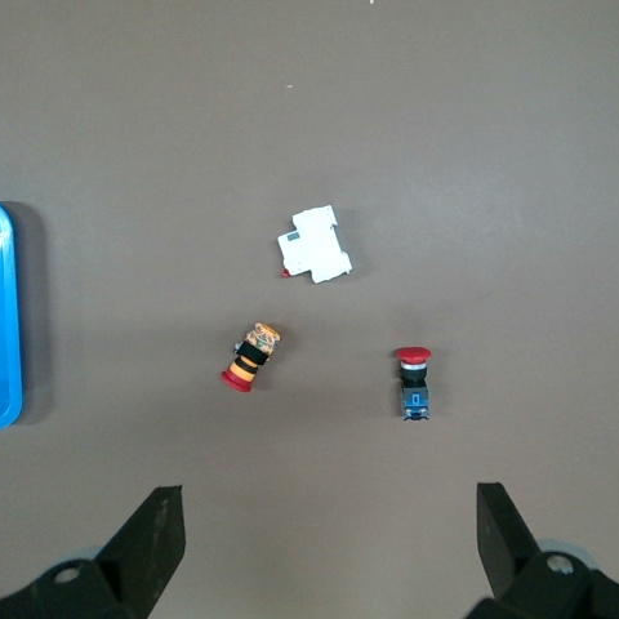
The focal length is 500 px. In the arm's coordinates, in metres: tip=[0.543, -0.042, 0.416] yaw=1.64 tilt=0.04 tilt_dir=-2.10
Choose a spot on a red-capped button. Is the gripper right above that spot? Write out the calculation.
Red-capped button: pixel (413, 355)
Spot straight below the gripper: (361, 328)
Error right in the picture ≈ 0.057 m
Error up in the picture ≈ -0.026 m
Picture right, in the arm's axes = (cos(yaw), sin(yaw)) = (cos(1.64), sin(1.64)) = (-0.069, 0.998)
Picture up, in the arm's axes = (-sin(yaw), cos(yaw)) = (-0.998, -0.069)
Move = error right × picture right + error up × picture up = 0.057 × (-0.069, 0.998) + (-0.026) × (-0.998, -0.069) = (0.022, 0.059) m
New position = tip + move = (0.543, -0.042) + (0.022, 0.059) = (0.565, 0.017) m
Length of the move = √(0.022² + 0.059²) = 0.063 m
Lined up (within 0.02 m)? 0.063 ≥ 0.02, so no
